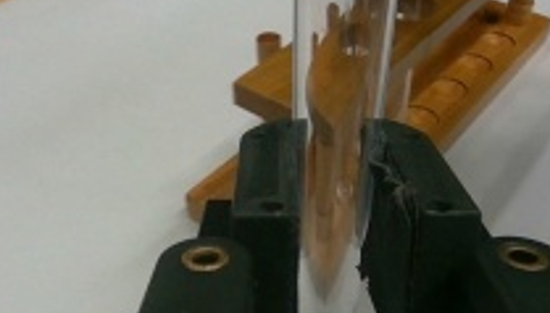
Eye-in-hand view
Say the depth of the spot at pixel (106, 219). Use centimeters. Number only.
24.7
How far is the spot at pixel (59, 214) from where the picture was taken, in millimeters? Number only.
248
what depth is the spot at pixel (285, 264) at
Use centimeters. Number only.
8.0
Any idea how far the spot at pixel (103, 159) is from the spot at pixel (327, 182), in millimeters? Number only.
213
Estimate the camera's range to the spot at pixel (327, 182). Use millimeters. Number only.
82
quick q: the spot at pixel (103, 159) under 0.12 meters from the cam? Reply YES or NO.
NO.
